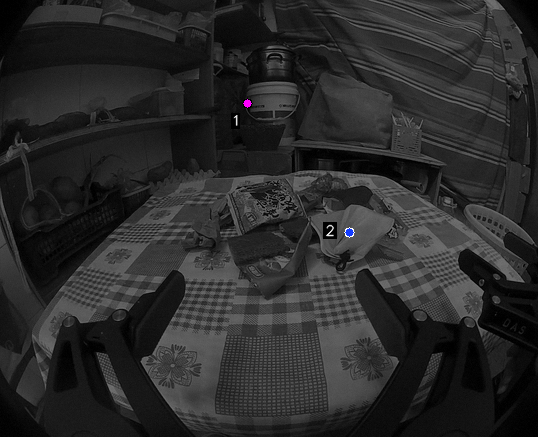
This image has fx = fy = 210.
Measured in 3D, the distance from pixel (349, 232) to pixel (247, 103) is 109.2 centimeters.
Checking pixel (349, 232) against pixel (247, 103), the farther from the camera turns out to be pixel (247, 103).
